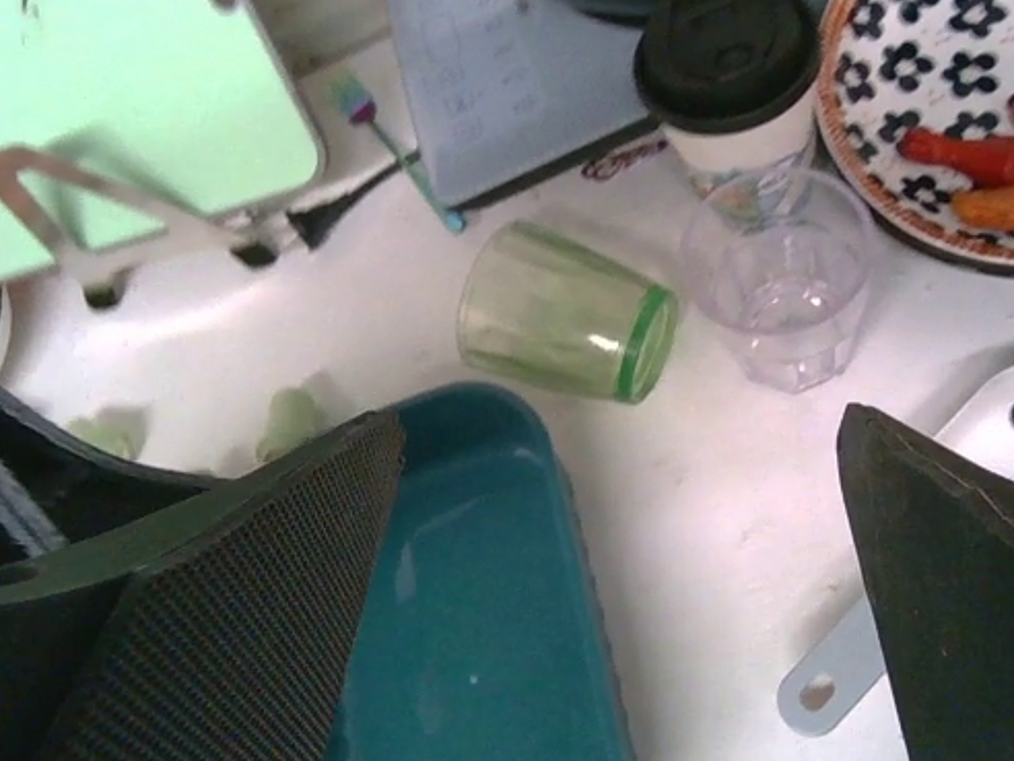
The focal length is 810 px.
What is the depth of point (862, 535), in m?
0.14
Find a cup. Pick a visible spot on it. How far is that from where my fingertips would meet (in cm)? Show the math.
Where the fingertips would meet: at (589, 433), depth ~ 14.9 cm
Cup: at (557, 318), depth ~ 40.1 cm
Ahead = object depth - fingertip depth = 40.1 - 14.9 = 25.2 cm
Right of the fingertips ~ -2.5 cm
Down from the fingertips ~ -2.6 cm
Total distance = sqrt(ahead**2 + right**2 + down**2) = sqrt(25.2**2 + (-2.5)**2 + (-2.6)**2) = 25.5 cm
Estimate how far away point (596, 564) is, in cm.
40.3
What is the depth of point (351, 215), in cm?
55.4
